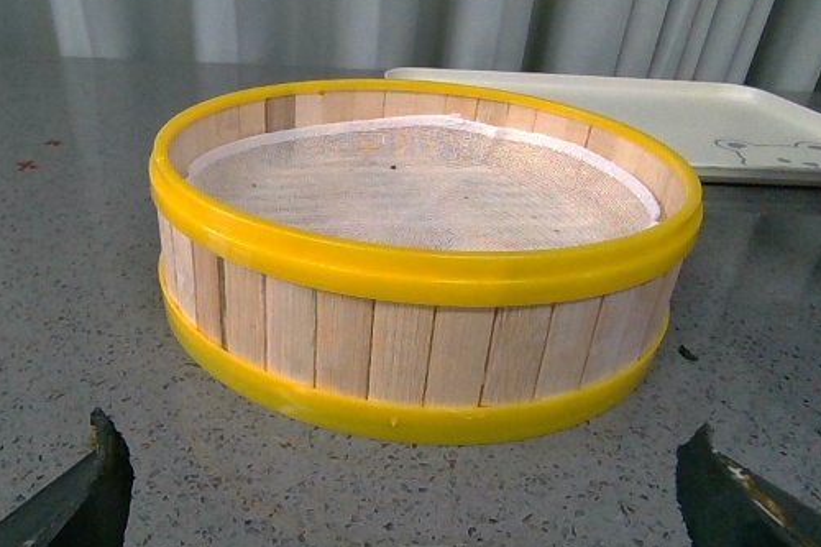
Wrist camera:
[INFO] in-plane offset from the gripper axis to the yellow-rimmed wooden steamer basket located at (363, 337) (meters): left 0.001, down 0.030
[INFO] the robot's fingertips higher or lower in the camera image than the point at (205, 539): higher
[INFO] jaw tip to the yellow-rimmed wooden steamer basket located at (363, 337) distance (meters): 0.094
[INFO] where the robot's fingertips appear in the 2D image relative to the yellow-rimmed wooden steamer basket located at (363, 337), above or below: below
